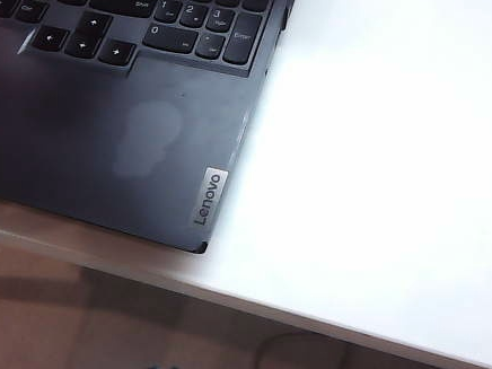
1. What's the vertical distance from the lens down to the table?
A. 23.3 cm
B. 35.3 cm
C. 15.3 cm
A
